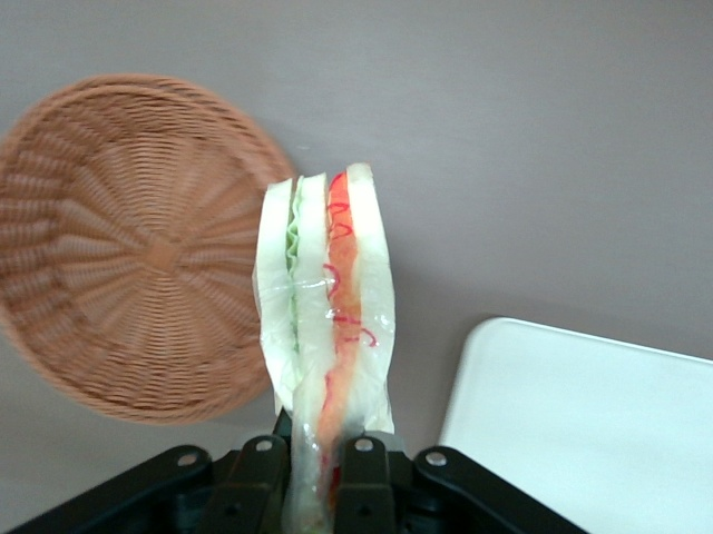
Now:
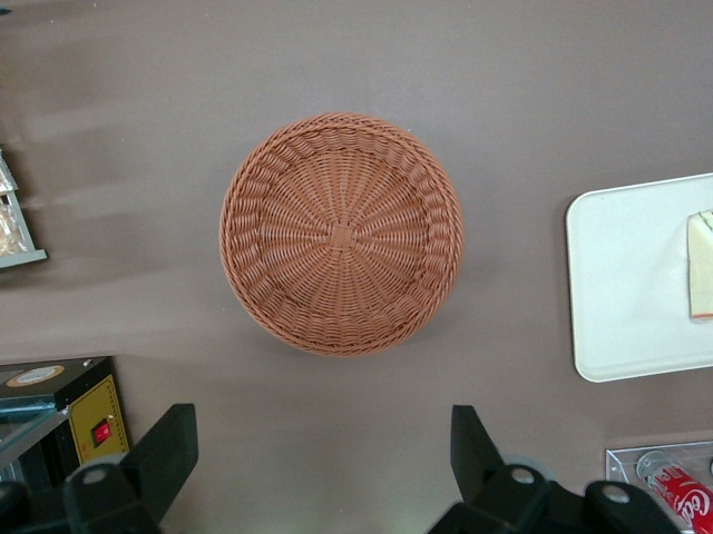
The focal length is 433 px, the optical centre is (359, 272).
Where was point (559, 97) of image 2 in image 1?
[515, 180]
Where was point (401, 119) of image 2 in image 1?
[297, 130]
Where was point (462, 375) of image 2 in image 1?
hidden
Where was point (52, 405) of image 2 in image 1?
out of view
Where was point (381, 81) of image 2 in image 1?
[287, 69]
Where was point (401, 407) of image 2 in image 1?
hidden
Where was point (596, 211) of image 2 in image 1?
[512, 347]
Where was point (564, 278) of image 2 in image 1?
[442, 415]
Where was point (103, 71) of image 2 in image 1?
out of view
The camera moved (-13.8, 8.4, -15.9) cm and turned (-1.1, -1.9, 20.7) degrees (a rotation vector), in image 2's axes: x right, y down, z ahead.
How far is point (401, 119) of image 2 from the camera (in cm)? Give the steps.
In image 1: (297, 130)
Lens distortion: small
Without the rotation = (297, 130) rotated by (1.1, 1.9, -20.7) degrees = (263, 150)
Parallax in x = 263 - 401 = -138 px
Pixels from centre = 263 - 359 = -96 px
Depth = (focal length * move right - pixels from centre * move ahead) / parallax = (433 * (-13.8) - (-96) * (-15.9)) / (-138) = (-5975.4 - 1526.4) / (-138) = -7501.8 / (-138) = 54.4 cm
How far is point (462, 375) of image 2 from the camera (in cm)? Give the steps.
In image 1: hidden, so can't triangulate
Depth: about 60.8 cm
